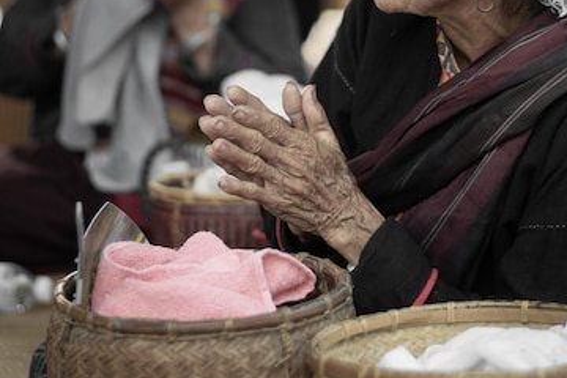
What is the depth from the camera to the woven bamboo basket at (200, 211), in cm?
303.7
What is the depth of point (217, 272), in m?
1.918
